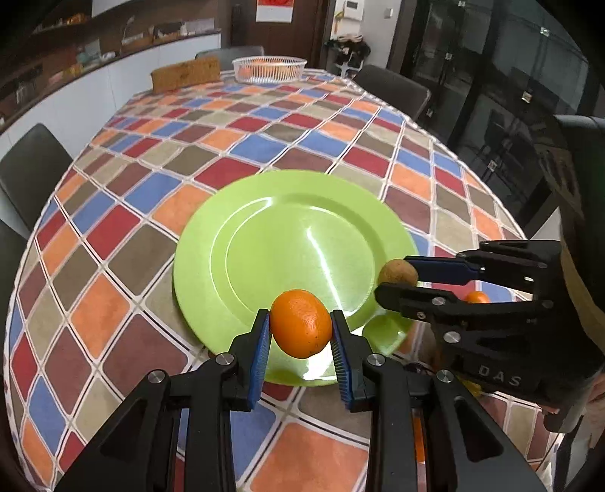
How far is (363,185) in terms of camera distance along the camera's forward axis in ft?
0.96

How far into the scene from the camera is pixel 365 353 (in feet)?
0.28

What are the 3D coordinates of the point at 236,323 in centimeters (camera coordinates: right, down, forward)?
(-4.6, 4.8, 16.1)

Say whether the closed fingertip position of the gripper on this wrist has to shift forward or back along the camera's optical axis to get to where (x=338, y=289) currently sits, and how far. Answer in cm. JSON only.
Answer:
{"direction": "forward", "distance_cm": 6.4}

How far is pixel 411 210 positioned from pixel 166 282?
294mm

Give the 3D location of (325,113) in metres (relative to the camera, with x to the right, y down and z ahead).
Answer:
(0.056, -0.318, 0.444)

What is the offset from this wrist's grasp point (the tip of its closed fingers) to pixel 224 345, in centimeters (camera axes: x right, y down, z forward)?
(-5.1, 2.5, 1.4)

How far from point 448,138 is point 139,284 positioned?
1.76m

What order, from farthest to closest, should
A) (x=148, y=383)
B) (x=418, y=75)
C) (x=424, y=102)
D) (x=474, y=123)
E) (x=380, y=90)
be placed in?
(x=418, y=75)
(x=474, y=123)
(x=380, y=90)
(x=424, y=102)
(x=148, y=383)

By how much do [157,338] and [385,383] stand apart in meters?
0.17

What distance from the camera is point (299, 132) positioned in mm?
367

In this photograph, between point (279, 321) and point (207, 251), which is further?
point (207, 251)

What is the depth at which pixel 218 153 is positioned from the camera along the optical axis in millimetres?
309

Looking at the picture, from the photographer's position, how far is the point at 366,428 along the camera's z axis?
133mm

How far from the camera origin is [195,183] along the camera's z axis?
266 millimetres

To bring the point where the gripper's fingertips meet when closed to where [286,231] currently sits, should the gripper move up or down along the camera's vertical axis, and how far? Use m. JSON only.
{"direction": "up", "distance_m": 0.059}

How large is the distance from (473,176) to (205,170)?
508 millimetres

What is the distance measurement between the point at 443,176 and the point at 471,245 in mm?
166

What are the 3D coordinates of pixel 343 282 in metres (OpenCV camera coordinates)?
(0.037, 0.022, 0.198)

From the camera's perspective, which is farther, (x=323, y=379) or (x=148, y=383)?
(x=323, y=379)

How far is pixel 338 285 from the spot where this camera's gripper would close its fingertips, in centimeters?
7.5

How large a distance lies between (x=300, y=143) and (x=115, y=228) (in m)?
0.30

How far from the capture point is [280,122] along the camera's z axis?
38.9cm

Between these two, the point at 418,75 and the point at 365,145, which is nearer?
the point at 365,145

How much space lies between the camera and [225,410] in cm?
6.2

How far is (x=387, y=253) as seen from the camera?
212mm

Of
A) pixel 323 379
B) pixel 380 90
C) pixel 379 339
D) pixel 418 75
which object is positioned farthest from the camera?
pixel 418 75
